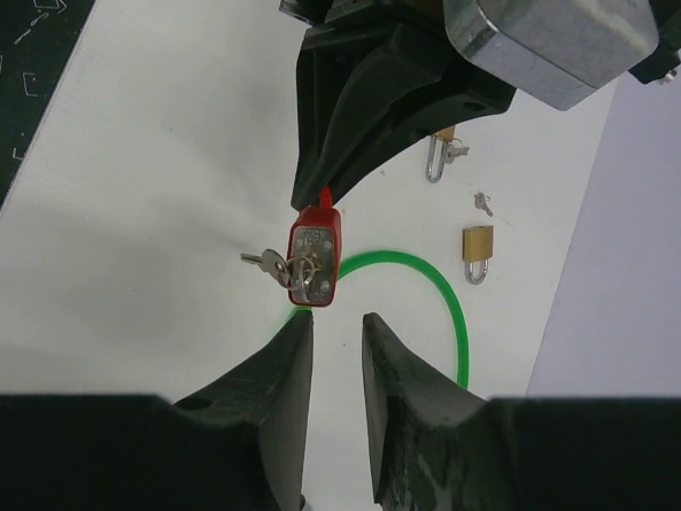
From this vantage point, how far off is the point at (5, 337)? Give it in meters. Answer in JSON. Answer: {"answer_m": 0.265}
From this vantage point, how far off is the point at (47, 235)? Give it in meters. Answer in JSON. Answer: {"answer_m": 0.274}
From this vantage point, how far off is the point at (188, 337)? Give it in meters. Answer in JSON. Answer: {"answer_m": 0.338}
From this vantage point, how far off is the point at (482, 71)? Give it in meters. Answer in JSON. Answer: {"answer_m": 0.153}
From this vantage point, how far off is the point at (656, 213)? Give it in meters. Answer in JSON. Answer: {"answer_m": 0.653}
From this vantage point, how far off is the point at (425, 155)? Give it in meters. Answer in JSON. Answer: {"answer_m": 0.482}
